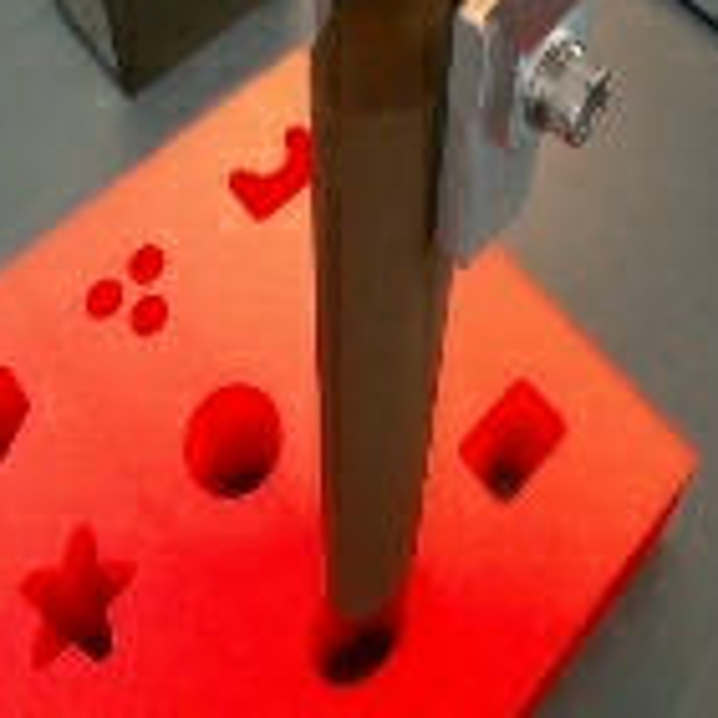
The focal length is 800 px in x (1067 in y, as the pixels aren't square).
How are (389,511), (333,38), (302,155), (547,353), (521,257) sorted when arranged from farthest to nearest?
(521,257) → (302,155) → (547,353) → (389,511) → (333,38)

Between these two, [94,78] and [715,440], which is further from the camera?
[94,78]

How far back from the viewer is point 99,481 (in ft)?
0.927

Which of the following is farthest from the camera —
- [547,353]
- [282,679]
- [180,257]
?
[180,257]

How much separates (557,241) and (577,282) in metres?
0.021

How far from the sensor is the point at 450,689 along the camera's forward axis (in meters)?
0.251

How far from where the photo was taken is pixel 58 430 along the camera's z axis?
0.957ft

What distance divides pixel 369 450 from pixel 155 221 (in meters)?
0.186

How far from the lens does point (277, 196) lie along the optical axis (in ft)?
1.148

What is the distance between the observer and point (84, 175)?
1.363ft

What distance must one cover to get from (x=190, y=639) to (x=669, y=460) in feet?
0.562

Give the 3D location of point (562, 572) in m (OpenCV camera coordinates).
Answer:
(0.068, 0.053, 0.267)

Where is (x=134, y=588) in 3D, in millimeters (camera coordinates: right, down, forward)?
(-74, 57, 266)

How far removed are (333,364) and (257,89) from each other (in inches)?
9.07

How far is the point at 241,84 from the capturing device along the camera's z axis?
1.455ft

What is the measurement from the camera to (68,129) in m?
0.430

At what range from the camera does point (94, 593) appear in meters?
0.286

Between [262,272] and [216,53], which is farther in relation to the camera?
[216,53]

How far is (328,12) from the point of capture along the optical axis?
0.418 ft

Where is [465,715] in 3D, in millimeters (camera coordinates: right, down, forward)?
(33, 82, 248)

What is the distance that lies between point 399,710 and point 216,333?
127 mm

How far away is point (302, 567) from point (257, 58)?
261 millimetres

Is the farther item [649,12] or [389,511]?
[649,12]
